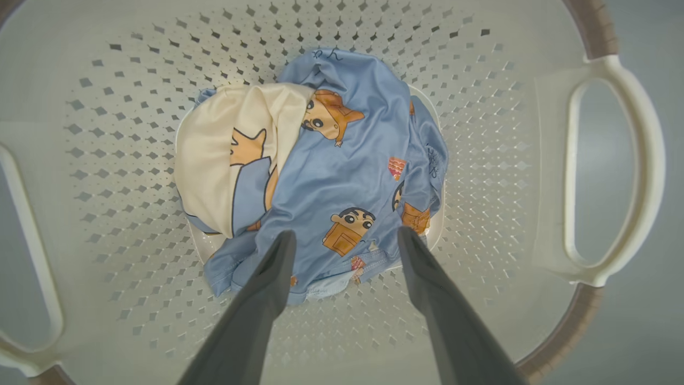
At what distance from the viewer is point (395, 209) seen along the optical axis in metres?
0.235

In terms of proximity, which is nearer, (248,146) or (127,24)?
(127,24)

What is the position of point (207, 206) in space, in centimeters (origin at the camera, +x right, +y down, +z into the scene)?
(-10.3, 0.2, 19.8)

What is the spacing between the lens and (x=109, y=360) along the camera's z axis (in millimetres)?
139

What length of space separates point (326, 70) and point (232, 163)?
0.096 m

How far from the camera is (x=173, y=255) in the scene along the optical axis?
0.210 meters

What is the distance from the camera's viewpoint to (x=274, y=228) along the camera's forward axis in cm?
20.2

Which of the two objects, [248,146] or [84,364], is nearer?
[84,364]

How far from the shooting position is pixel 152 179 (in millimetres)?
198

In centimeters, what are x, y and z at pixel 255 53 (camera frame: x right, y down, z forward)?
(-6.2, -10.7, 18.3)

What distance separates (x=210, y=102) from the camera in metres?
0.191

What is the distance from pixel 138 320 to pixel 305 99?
0.192 m

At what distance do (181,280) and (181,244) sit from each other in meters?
0.030

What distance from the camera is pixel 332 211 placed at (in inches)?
8.50

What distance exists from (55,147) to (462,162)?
0.289 m

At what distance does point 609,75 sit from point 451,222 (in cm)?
16.5

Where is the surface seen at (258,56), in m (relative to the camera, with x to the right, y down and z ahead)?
(-0.061, -0.106, 0.185)

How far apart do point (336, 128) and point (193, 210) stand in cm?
12.8

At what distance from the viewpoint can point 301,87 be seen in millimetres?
196

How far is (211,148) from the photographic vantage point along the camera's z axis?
0.191 metres
